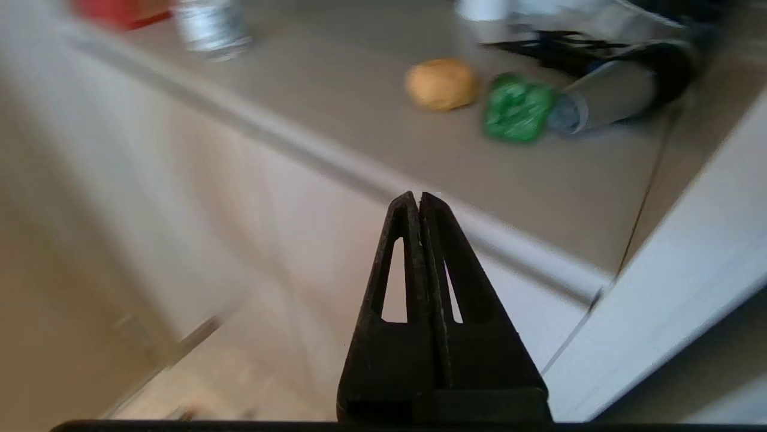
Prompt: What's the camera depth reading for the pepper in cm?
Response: 40.0

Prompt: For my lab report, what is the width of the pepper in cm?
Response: 6.3

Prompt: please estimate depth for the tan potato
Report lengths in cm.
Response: 45.2

